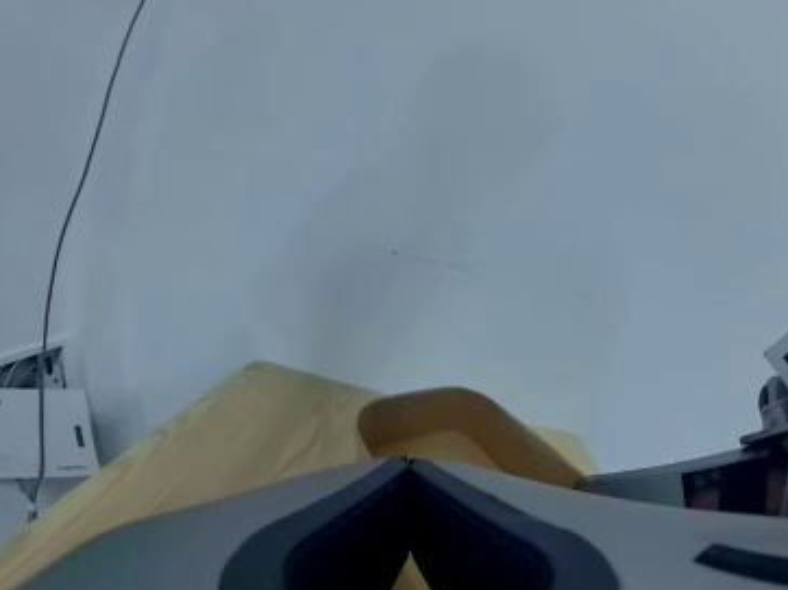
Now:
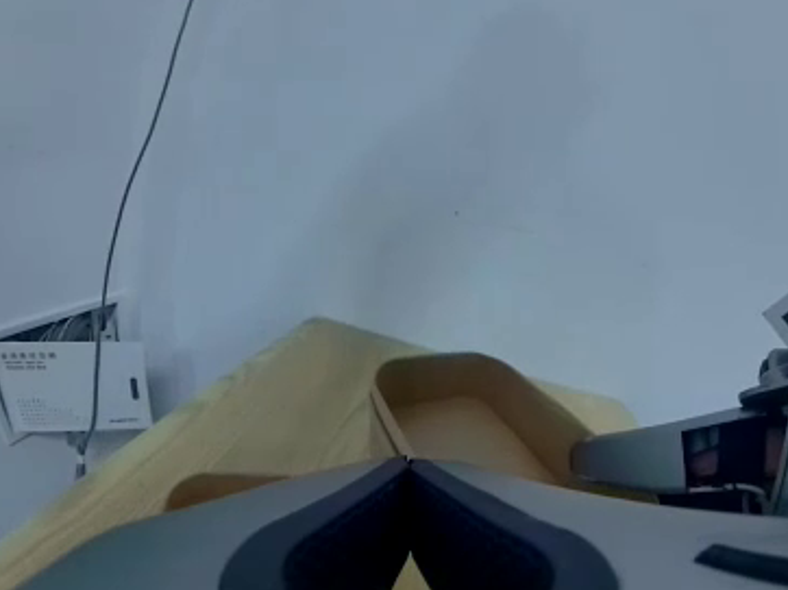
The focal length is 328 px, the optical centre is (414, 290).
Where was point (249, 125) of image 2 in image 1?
[184, 165]
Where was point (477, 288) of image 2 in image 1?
[418, 327]
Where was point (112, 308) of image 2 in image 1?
[56, 352]
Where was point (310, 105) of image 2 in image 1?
[243, 144]
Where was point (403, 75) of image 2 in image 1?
[335, 111]
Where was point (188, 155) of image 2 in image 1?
[126, 196]
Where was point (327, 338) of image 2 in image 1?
[266, 385]
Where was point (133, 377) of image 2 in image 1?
[78, 425]
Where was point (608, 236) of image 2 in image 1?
[549, 267]
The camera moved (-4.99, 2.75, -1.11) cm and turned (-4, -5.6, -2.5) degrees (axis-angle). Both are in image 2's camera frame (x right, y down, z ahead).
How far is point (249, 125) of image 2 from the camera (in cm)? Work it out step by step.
In image 1: (184, 165)
Lens distortion: too large to triangulate
Depth by eye ≈ 54.7 cm
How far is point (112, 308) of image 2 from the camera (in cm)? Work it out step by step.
In image 1: (56, 352)
Lens distortion: too large to triangulate
Depth by eye ≈ 56.8 cm
